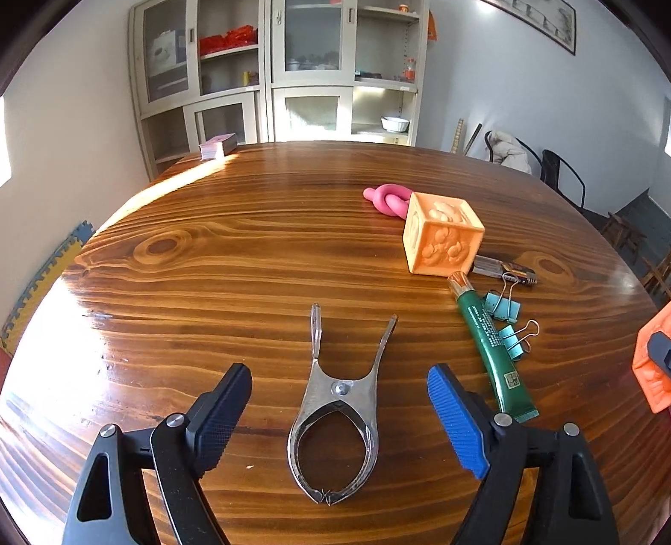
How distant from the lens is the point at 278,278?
208mm

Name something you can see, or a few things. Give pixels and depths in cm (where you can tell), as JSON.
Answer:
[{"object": "cabinet", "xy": [275, 66]}, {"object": "wooden table", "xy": [232, 233], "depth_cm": 25.9}]

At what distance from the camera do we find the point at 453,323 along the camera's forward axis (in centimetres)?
17.5

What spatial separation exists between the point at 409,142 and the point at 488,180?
1108 mm

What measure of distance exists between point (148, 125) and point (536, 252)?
1.89 metres

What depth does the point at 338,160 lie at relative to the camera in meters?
0.45

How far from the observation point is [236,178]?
1.259ft

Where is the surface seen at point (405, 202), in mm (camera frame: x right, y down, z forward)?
(76, -77, 274)

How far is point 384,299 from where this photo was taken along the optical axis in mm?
193

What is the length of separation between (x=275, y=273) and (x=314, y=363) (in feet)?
0.30

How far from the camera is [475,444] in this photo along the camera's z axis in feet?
0.19

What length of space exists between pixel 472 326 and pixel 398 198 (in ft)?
0.54

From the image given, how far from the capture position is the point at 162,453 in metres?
0.05

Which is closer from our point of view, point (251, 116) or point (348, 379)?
point (348, 379)

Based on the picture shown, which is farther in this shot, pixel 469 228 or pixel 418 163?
pixel 418 163

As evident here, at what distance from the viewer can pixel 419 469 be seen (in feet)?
0.34

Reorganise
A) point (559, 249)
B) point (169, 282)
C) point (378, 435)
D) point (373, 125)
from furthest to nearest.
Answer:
1. point (373, 125)
2. point (559, 249)
3. point (169, 282)
4. point (378, 435)

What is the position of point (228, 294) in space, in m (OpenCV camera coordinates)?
(-0.083, 0.016, 0.193)
